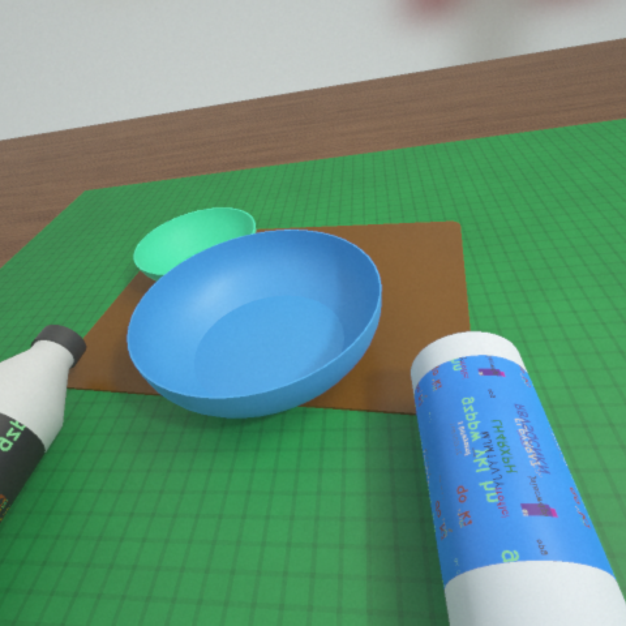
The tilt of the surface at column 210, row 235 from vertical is 42 deg.
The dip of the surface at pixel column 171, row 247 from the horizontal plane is 51 deg.
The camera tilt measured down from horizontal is 40 deg.
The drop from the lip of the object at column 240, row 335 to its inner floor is 42 millimeters.
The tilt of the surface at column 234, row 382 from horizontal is 0 deg.
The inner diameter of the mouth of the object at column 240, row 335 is 154 millimeters.
